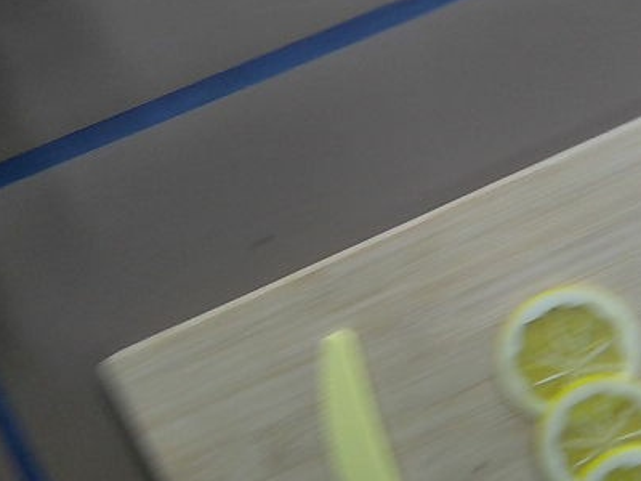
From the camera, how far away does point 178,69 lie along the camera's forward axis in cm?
32.0

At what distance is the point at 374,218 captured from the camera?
12.51 inches

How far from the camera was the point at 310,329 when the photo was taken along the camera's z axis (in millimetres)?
305

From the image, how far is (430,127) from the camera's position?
0.317 metres

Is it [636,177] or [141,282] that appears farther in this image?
[141,282]

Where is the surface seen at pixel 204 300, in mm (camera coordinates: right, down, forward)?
(-49, 26, 322)

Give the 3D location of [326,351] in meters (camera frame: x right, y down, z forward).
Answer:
(0.002, 0.046, 0.305)

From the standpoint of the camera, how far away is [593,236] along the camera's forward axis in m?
0.302

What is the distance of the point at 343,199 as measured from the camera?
0.318 metres

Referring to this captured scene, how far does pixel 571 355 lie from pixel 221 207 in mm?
159

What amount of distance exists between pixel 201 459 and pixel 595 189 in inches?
7.76

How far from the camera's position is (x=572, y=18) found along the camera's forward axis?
31.3 cm

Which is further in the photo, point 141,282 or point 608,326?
point 141,282

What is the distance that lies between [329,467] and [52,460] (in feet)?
0.394

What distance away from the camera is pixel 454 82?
0.316m

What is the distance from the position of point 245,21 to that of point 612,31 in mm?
155

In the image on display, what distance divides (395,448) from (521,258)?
0.094 m

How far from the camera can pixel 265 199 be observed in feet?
1.050

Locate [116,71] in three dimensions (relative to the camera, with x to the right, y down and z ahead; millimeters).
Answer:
(-84, -70, 321)

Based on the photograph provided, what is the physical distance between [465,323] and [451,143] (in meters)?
0.077
